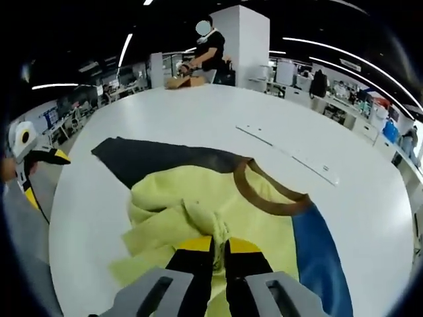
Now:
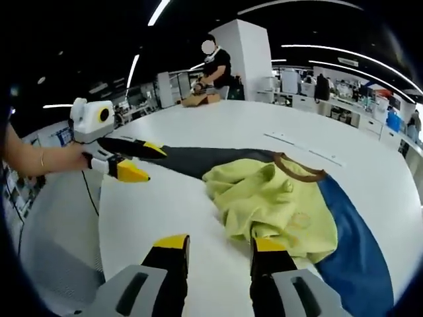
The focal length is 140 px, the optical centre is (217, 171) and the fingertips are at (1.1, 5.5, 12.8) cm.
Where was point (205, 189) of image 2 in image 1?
[128, 207]
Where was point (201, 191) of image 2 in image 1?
[125, 207]
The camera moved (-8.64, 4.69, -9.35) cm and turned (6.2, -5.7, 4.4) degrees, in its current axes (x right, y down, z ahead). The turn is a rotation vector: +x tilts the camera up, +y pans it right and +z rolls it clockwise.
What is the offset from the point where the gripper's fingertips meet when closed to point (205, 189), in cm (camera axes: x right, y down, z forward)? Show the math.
Match in image 1: (128, 207)
Lens distortion: too large to triangulate
Estimated depth ≈ 26.7 cm
Right of the camera ≈ -2.3 cm
Down from the camera ≈ 3.6 cm
Offset = (right, down, depth) − fingertips = (-2.3, 3.6, 26.7) − (1.1, 5.5, 12.8) = (-3.4, -1.9, 13.9) cm
Between the fingers? no
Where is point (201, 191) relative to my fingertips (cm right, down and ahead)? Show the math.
Match in image 1: (125, 207)
Lens distortion: too large to triangulate
Estimated depth ≈ 26.3 cm
Right of the camera = (x − centre x) × depth ÷ focal length = (201 − 217) × 26.3 ÷ 140 = -3.0 cm
Down from the camera = (y − centre y) × depth ÷ focal length = (191 − 171) × 26.3 ÷ 140 = 3.8 cm
Offset = (right, down, depth) − fingertips = (-3.0, 3.8, 26.3) − (1.1, 5.5, 12.8) = (-4.1, -1.7, 13.5) cm
Between the fingers? no
